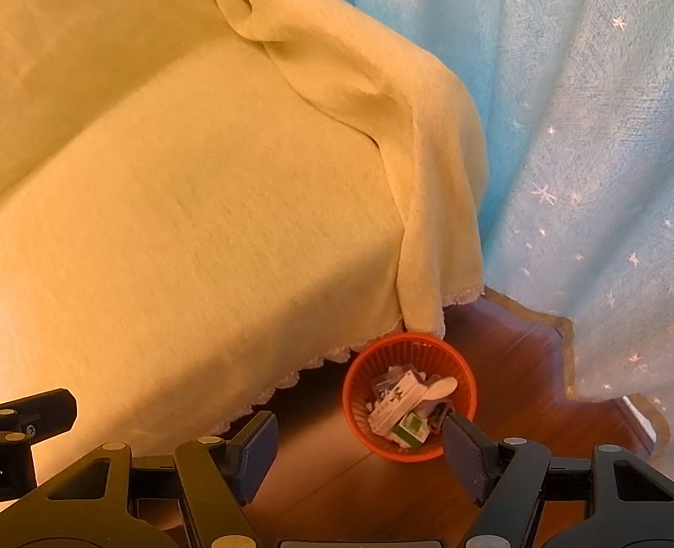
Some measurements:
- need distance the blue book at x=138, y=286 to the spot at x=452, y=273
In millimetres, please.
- not found
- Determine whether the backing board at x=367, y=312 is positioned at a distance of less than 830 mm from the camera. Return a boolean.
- not in this picture
- Is a pale yellow cover in the frame? Return a boolean.
- true
- Give a pixel on a white spoon, and its distance along the optical axis in millimetres.
- x=443, y=388, 695 mm
- dist the spot at x=469, y=380 to the spot at x=274, y=268 (millimetres)?
- 357 mm
